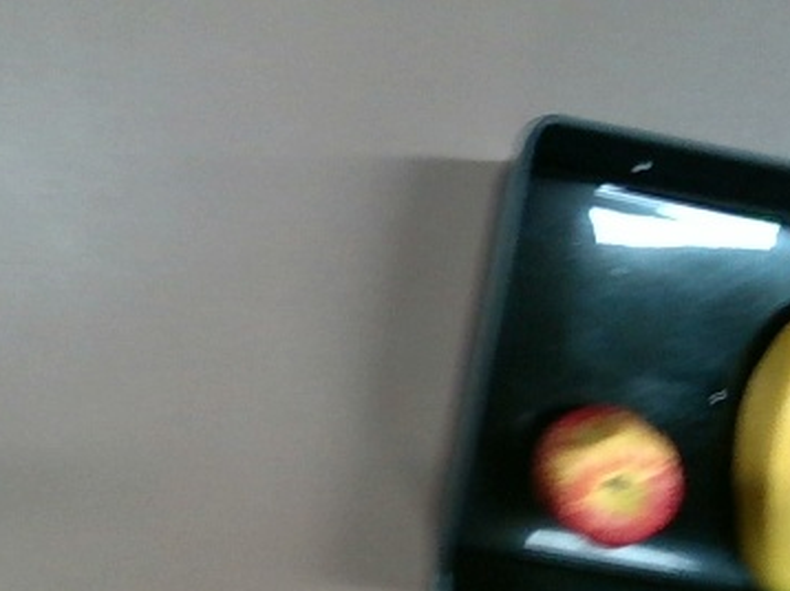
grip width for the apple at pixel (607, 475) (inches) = 3.1
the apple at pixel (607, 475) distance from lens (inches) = 17.1
